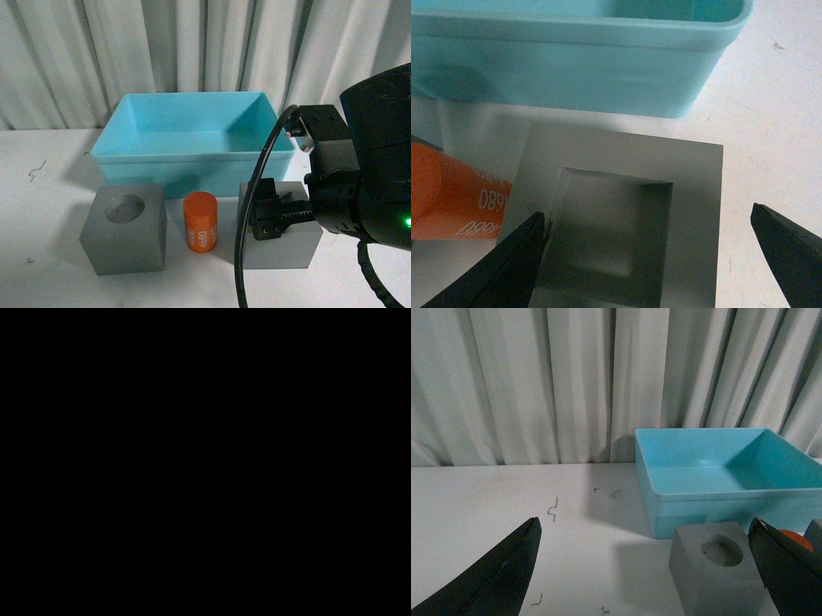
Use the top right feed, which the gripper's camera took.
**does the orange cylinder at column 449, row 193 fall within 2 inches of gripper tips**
nope

